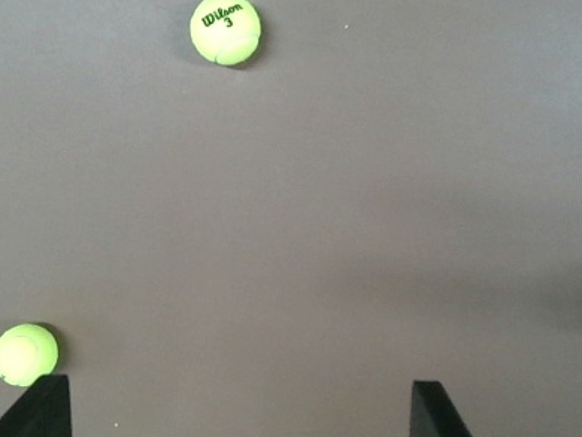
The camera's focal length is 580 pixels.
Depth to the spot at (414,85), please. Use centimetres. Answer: Around 60.4 centimetres.
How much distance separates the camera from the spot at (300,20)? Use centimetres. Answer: Around 59.1 centimetres.
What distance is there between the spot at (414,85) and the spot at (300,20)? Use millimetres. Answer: Around 137 millimetres.
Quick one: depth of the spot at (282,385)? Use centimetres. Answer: Around 67.9 centimetres.
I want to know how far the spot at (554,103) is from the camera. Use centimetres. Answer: Around 60.6 centimetres.
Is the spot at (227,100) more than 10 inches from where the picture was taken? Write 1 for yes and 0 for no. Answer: 1
